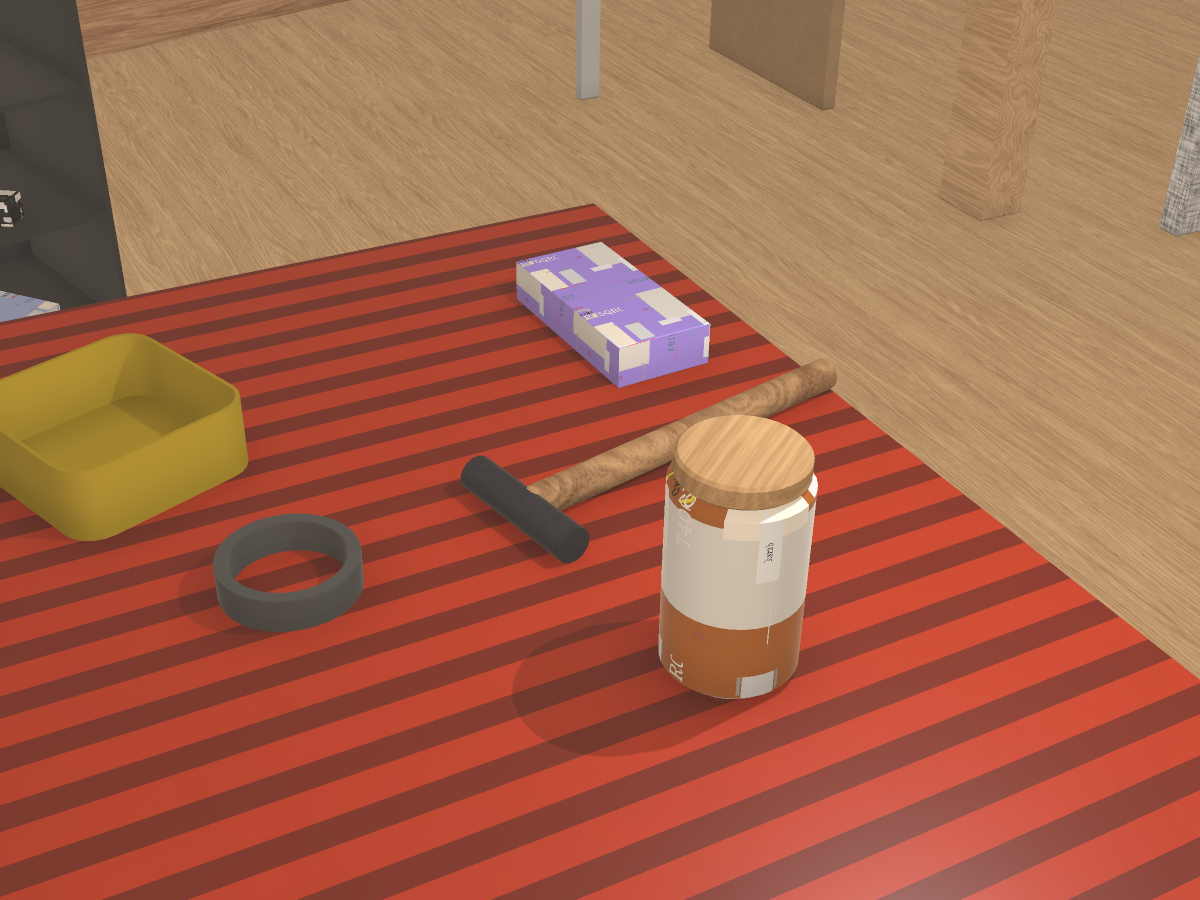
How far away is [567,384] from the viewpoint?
119.3cm

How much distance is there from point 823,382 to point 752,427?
12.85 inches

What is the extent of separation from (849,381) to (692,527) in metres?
2.139

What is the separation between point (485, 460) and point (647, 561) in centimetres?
13.9

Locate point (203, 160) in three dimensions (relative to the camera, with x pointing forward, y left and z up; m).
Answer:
(3.796, 0.995, 0.727)

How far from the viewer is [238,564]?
0.980 meters

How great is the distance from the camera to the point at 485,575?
0.985m

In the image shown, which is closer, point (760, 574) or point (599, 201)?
point (760, 574)

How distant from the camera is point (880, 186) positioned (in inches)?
146.51

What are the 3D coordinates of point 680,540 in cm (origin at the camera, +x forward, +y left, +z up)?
(84.1, -4.5, -5.0)

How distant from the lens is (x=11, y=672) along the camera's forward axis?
90.0cm

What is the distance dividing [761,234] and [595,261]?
2.236 m

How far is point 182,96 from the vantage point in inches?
164.50

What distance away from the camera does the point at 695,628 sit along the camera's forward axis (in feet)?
2.829

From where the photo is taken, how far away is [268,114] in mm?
4072

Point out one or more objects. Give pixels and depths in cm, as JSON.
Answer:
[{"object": "hammer", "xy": [621, 464], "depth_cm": 106.0}, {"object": "box", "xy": [612, 314], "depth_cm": 121.5}]

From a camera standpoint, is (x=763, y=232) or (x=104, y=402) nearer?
(x=104, y=402)

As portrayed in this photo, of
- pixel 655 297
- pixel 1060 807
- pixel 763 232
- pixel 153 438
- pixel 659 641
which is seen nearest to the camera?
pixel 1060 807
